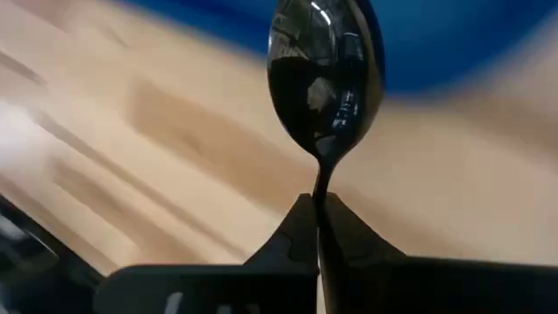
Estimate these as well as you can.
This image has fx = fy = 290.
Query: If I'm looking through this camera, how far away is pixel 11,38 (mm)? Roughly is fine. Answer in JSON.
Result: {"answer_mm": 238}
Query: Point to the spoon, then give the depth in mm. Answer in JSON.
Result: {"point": [325, 78], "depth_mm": 86}
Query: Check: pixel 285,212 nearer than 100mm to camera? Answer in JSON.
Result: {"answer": false}
